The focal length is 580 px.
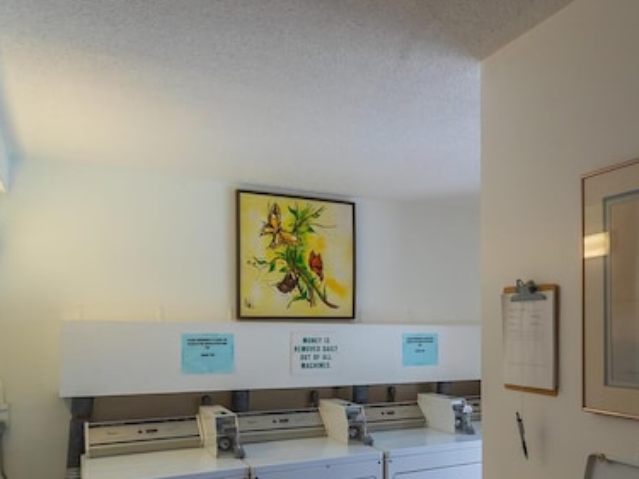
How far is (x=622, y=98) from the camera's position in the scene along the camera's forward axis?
1419 millimetres

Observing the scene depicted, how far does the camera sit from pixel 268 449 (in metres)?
3.12

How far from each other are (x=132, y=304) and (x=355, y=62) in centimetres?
211

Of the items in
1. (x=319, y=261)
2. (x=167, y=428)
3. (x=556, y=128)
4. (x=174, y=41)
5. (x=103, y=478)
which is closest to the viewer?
(x=556, y=128)

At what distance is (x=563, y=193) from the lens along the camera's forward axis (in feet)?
5.23

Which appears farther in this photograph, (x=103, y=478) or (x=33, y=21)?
(x=103, y=478)

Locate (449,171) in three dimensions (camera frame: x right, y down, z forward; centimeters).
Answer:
(76, -39, 338)

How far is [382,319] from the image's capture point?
400 centimetres

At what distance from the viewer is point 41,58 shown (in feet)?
7.00

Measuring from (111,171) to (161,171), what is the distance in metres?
0.26

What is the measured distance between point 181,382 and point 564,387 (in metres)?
2.25

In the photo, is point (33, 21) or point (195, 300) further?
point (195, 300)

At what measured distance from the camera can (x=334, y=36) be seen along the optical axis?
187cm

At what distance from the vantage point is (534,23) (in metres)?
1.72

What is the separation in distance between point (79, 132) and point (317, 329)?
1601 mm

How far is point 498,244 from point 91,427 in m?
2.34

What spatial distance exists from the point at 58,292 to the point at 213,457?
1.25m

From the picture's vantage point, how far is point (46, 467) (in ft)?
10.5

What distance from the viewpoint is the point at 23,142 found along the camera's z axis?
3090 mm

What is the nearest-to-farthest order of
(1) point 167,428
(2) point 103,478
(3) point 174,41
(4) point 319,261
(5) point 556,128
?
(5) point 556,128, (3) point 174,41, (2) point 103,478, (1) point 167,428, (4) point 319,261

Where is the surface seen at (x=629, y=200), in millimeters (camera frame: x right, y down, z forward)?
(756, -98, 1353)

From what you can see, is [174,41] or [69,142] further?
[69,142]

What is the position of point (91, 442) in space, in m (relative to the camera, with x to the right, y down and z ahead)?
(-1.13, 1.02, 3.03)
